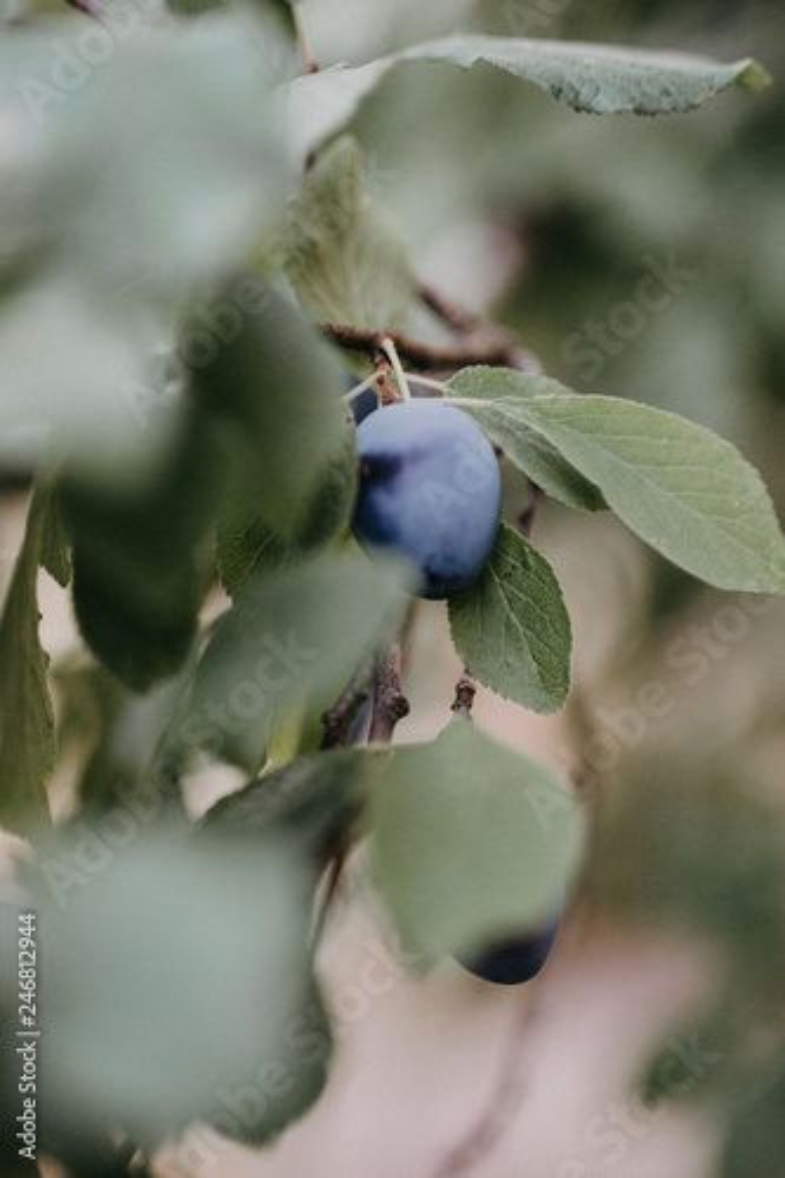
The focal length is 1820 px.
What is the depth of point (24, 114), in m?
0.286
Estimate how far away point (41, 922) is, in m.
0.278
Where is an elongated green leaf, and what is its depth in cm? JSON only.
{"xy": [541, 69], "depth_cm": 35.9}
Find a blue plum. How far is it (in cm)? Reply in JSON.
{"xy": [427, 493], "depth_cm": 35.3}
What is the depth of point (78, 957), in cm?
27.1
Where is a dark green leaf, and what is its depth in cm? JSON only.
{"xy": [269, 404], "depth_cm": 28.8}
